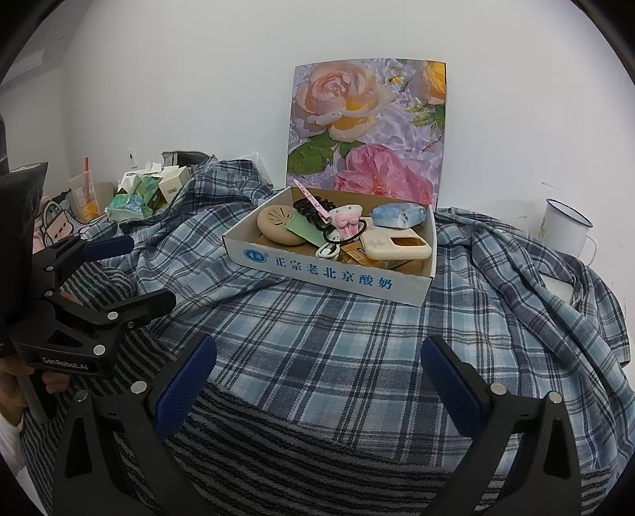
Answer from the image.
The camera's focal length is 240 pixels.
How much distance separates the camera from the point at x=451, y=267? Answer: about 275 mm
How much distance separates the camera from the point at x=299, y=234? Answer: about 303 mm
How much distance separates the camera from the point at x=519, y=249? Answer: about 233 mm
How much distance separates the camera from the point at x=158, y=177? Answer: about 450 mm
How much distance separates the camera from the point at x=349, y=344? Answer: about 196 mm
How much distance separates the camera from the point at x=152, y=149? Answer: about 685 mm
